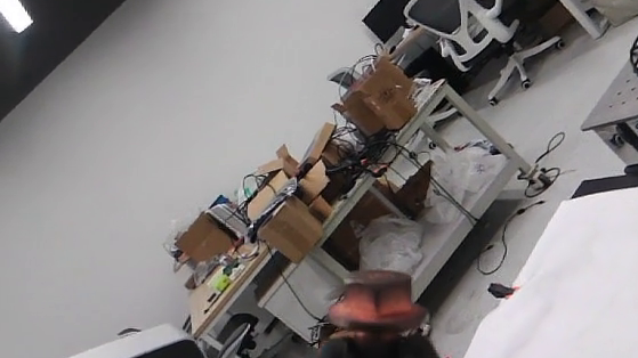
estimated width of the cardboard box at <292, 230> - 0.22 m
